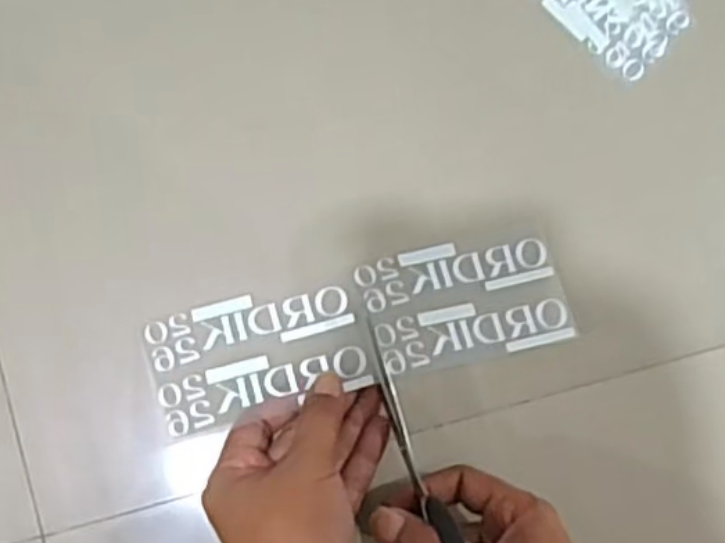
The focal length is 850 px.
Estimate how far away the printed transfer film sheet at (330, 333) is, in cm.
49.3
